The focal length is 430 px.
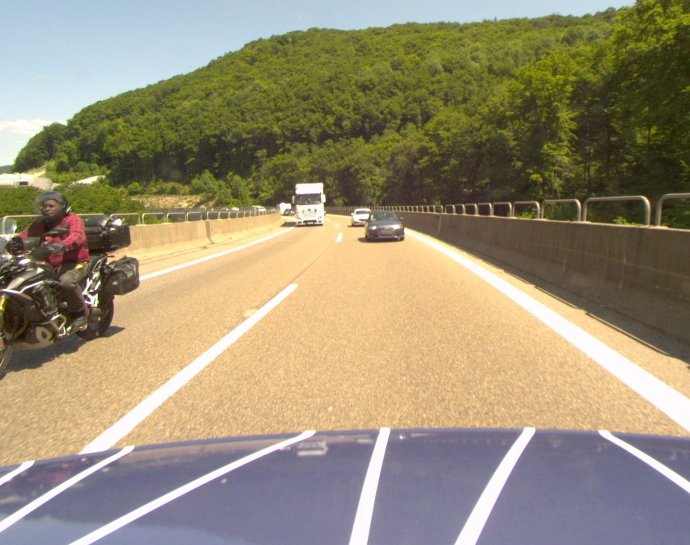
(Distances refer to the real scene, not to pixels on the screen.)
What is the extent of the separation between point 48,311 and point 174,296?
4.57 metres

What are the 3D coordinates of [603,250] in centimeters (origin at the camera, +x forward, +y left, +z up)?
(589, -377, 31)

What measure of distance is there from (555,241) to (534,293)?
111cm

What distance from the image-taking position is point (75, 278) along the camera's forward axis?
5119 mm

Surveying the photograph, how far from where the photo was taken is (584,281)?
6.46m

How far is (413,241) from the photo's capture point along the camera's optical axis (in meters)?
19.0

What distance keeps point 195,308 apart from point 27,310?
355 cm

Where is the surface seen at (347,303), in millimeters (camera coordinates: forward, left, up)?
(7675, -67, -514)

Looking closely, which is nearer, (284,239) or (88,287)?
(88,287)

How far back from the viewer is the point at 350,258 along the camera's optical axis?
46.9ft

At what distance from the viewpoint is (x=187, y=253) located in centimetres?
1810

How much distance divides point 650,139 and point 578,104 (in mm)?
13582

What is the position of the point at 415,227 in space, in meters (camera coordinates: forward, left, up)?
(27.83, -4.73, 3.01)

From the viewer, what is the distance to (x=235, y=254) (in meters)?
17.1

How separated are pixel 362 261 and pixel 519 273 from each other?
5282mm

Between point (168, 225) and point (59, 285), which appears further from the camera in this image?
point (168, 225)

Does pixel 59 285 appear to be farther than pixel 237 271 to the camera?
No

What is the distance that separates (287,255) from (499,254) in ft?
25.8

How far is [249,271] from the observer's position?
12064 millimetres

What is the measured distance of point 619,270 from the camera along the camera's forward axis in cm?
544

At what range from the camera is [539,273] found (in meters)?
8.20

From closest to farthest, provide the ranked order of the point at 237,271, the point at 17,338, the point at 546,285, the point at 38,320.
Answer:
1. the point at 38,320
2. the point at 17,338
3. the point at 546,285
4. the point at 237,271

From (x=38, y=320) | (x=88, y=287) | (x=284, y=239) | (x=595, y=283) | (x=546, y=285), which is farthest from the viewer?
(x=284, y=239)
